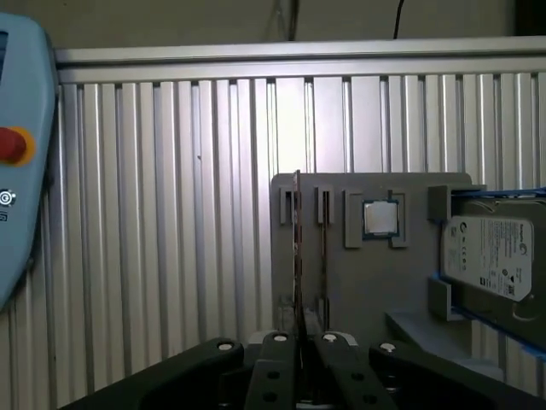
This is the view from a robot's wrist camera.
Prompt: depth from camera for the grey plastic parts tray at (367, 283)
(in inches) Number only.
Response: 13.4

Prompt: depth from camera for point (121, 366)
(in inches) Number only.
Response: 13.7

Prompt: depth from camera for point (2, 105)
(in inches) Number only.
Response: 12.4

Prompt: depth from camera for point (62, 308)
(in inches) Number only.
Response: 13.7

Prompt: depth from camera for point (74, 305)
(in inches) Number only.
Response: 13.7

